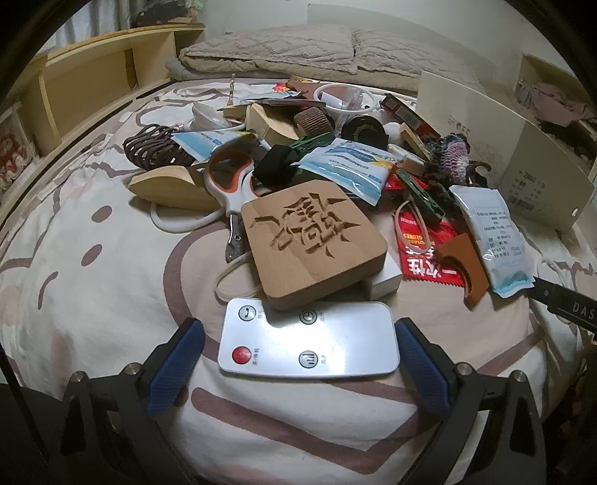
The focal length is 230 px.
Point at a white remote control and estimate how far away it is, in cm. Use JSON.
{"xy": [308, 341], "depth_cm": 9.3}
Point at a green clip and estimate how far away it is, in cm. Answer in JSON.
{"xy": [420, 196], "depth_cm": 15.2}
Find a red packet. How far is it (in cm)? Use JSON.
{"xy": [425, 243], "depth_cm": 13.5}
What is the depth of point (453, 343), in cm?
9.2
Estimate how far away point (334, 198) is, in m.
0.124
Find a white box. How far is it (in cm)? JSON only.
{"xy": [384, 278], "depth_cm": 10.4}
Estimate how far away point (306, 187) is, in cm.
13.3
